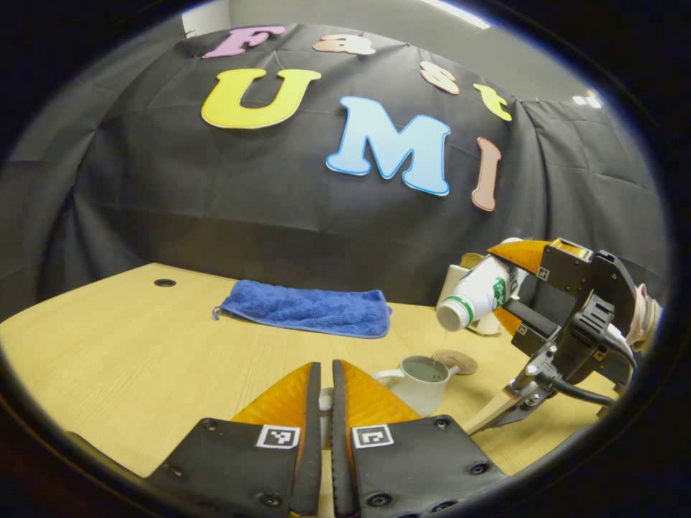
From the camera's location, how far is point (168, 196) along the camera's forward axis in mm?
505

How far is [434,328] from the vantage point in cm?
53.8

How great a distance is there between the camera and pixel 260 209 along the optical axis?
1.934 ft

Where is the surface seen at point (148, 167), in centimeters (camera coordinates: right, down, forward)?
(-58.3, -32.3, 45.5)

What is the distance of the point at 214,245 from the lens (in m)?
0.58

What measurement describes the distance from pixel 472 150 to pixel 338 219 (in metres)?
0.62

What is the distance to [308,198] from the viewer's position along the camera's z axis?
2.012 ft

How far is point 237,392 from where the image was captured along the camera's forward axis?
0.629 ft

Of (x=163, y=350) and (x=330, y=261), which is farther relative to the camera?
(x=330, y=261)

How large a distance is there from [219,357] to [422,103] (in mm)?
1007

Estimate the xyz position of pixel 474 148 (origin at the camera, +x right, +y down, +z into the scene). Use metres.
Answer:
(0.512, -0.485, 0.700)

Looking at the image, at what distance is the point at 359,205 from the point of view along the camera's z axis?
646mm

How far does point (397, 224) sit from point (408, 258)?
0.401ft

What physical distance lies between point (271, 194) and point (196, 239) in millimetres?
263

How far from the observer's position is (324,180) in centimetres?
61.4

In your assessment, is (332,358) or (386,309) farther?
(386,309)

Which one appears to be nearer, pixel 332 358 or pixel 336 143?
pixel 332 358

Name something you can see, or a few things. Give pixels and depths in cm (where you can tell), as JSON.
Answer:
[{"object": "folded blue towel", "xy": [307, 313], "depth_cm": 44.1}, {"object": "pale wooden counter", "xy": [134, 360]}, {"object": "round brown coaster", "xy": [455, 361], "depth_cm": 35.3}, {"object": "teapot", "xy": [421, 383]}]
